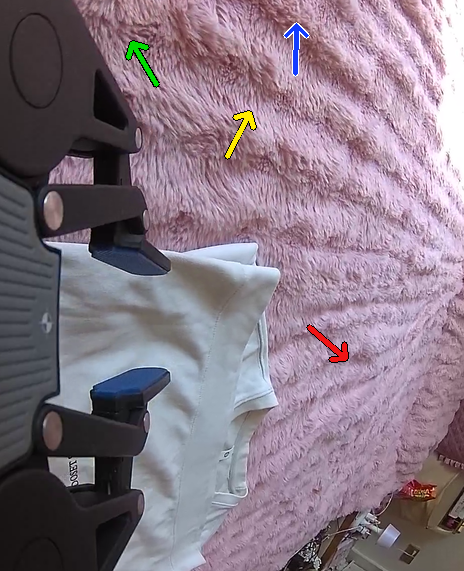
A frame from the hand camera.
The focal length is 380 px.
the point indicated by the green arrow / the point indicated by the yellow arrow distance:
11.6 cm
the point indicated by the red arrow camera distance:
61.3 cm
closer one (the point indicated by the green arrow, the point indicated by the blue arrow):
The point indicated by the green arrow
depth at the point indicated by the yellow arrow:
28.8 cm
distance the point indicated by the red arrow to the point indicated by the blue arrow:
51.2 cm
